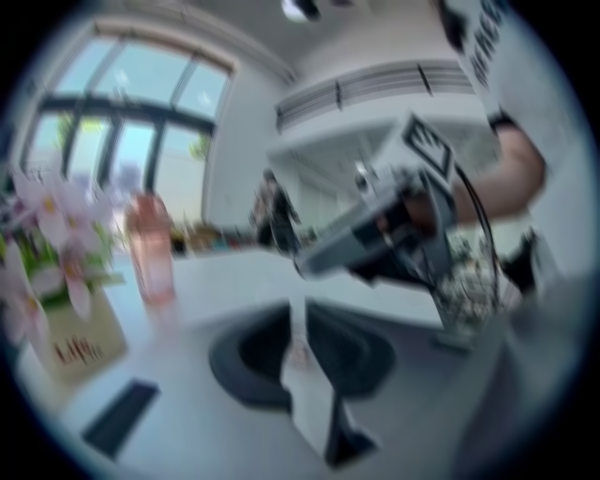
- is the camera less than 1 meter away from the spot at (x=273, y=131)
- nope
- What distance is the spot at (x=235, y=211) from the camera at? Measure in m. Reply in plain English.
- I'd estimate 2.39 meters.
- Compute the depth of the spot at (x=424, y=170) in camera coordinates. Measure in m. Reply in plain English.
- About 0.09 meters.
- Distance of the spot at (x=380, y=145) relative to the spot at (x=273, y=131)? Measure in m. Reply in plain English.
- My estimate is 2.23 meters.
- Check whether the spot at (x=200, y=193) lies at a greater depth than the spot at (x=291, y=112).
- nope
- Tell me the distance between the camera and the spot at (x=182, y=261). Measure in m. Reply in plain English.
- Estimated at 0.38 meters.
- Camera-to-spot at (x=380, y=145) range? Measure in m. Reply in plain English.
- Its depth is about 2.24 meters.
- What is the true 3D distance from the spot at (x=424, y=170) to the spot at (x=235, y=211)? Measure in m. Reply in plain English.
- That's roughly 2.64 meters.
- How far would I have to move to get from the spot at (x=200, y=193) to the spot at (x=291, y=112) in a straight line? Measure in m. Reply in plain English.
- It comes to 2.44 meters.
